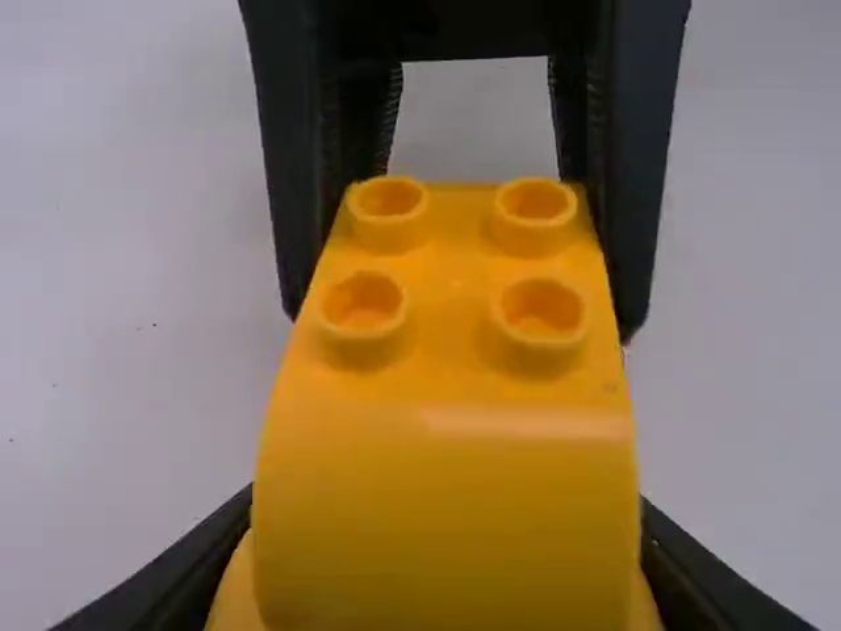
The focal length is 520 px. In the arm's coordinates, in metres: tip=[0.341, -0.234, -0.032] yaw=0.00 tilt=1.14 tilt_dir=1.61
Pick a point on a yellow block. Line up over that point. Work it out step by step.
Yellow block: at (447, 513)
Where the gripper would land: (434, 506)
Gap right in the picture ~ 0.005 m
Gap up in the picture ~ -0.018 m
Picture right, in the arm's axes = (cos(yaw), sin(yaw)) = (cos(0.00), sin(0.00)) = (1.000, 0.000)
Picture up, in the arm's axes = (-sin(yaw), cos(yaw)) = (0.000, 1.000)
Move = gap right * picture right + gap up * picture up = 0.005 * (1.000, 0.000) + (-0.018) * (0.000, 1.000) = (0.005, -0.018) m
New position = tip + move = (0.341, -0.234) + (0.005, -0.018) = (0.346, -0.252) m
Length of the move = sqrt(0.005**2 + (-0.018)**2) = 0.019 m
Lined up to begin with (within 0.02 m)? 0.019 < 0.02, so yes
